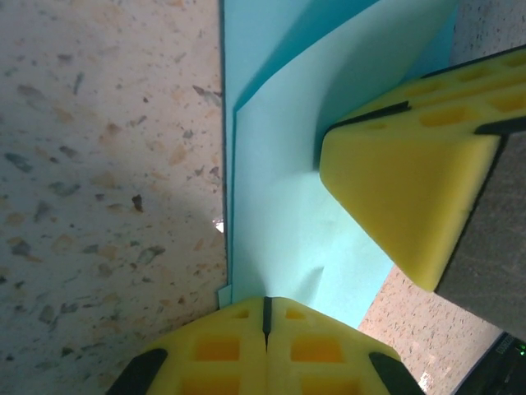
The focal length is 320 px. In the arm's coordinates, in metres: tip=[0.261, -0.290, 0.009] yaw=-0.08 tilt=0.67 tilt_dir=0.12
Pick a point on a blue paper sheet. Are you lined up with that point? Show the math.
Blue paper sheet: pixel (298, 248)
Going straight down, the gripper lands at: (262, 310)
Offset right in the image ≈ 0.014 m
Offset up in the image ≈ 0.017 m
Image right, in the arm's axes = (cos(yaw), sin(yaw)) = (cos(-0.08), sin(-0.08)) = (0.997, -0.080)
Image up, in the arm's axes = (-sin(yaw), cos(yaw)) = (0.080, 0.997)
Move = offset right × image right + offset up × image up = 0.014 × (0.997, -0.080) + 0.017 × (0.080, 0.997) = (0.015, 0.016) m
New position = tip + move = (0.261, -0.290) + (0.015, 0.016) = (0.276, -0.274) m
Distance to move = √(0.015² + 0.016²) = 0.022 m
Lined up (within 0.02 m)? 0.022 ≥ 0.02, so no
